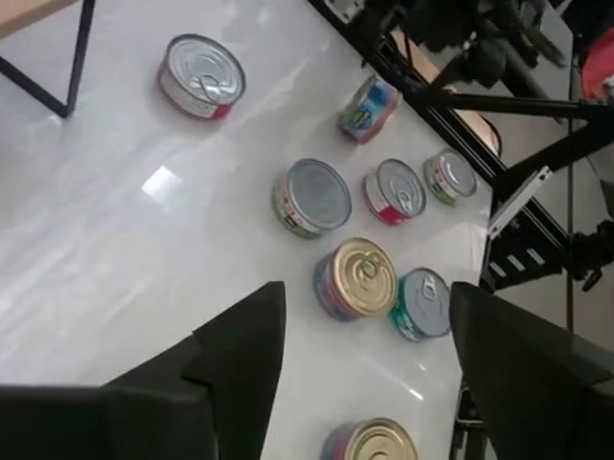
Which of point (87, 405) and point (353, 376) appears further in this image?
point (353, 376)

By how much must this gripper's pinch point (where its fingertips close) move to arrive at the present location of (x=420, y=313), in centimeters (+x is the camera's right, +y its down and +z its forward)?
(11.7, 7.8, 37.0)

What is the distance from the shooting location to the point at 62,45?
395 mm

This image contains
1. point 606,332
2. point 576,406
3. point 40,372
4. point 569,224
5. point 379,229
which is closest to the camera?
point 576,406

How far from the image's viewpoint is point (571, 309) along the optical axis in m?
2.667

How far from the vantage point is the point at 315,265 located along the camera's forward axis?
461mm

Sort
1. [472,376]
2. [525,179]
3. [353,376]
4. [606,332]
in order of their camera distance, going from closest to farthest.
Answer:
[472,376] → [353,376] → [525,179] → [606,332]

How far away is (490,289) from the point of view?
0.636 metres

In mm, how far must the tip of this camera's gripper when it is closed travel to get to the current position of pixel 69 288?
291

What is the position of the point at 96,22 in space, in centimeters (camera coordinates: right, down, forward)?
(-21.1, -20.8, 42.4)

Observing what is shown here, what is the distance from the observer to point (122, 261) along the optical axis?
35.0 cm

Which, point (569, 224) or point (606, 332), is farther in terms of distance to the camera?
point (569, 224)

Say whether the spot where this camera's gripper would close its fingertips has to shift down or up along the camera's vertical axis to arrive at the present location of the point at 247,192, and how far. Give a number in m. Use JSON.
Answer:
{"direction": "up", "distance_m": 0.060}

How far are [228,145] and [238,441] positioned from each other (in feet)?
1.360

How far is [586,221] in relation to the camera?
11.085 feet

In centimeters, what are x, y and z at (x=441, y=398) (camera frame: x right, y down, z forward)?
(16.3, 20.3, 48.8)

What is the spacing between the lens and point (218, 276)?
393 mm

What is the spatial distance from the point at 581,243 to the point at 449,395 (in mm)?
535

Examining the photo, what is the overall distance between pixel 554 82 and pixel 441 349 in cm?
84.4

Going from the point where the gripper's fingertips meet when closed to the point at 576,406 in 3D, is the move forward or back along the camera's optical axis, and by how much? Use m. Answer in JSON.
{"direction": "back", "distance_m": 0.051}

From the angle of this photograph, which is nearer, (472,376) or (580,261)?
(472,376)

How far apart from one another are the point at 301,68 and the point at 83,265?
0.390 metres

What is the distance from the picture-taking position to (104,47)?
419mm

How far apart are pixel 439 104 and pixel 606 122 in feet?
0.841

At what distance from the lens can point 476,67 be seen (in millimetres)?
437

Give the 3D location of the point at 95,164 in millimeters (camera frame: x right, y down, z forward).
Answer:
(-184, -57, 369)

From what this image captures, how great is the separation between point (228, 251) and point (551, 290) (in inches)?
109.17
